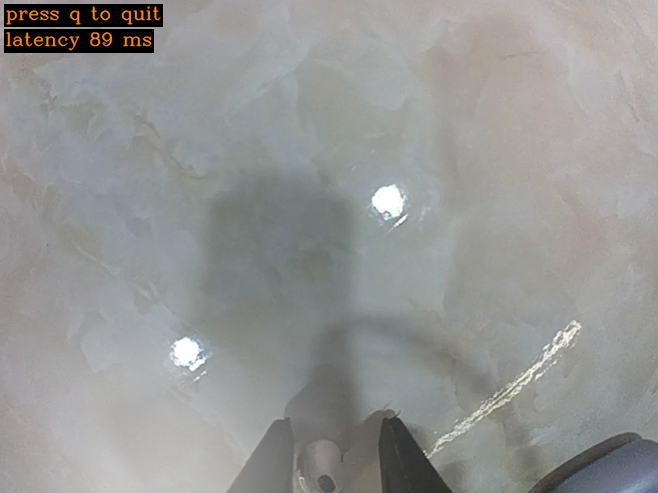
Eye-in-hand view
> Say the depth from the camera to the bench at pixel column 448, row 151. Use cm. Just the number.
9.1
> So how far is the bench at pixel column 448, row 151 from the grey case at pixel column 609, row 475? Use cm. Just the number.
11.5
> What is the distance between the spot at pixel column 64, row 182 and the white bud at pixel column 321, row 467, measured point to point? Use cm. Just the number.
11.3
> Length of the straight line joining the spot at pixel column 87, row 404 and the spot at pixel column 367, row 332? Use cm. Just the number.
9.6
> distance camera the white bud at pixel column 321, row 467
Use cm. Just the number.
8.4
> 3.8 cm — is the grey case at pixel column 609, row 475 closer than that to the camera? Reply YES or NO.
NO
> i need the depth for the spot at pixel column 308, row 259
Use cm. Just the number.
9.3
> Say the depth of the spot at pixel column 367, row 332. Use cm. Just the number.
9.4
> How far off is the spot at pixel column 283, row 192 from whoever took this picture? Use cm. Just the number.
9.3
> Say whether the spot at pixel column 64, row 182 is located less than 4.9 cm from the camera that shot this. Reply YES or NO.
NO
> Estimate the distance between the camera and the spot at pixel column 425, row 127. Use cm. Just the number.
9.1
